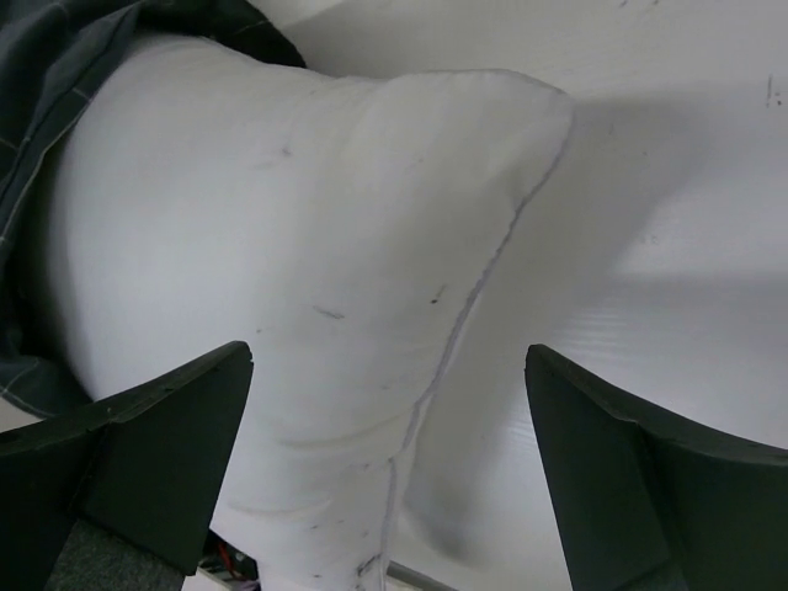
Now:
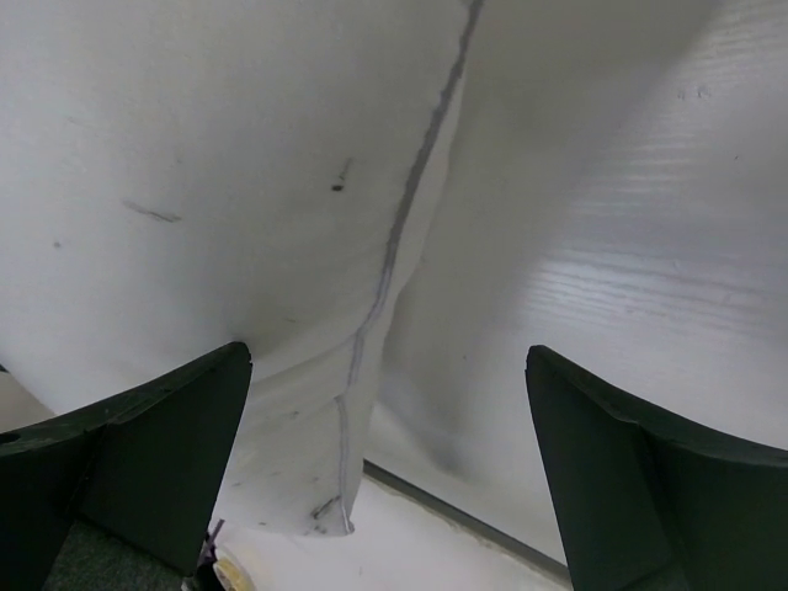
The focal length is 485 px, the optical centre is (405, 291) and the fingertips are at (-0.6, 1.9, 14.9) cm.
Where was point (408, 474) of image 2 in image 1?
[417, 565]
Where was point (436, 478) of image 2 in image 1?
[442, 566]
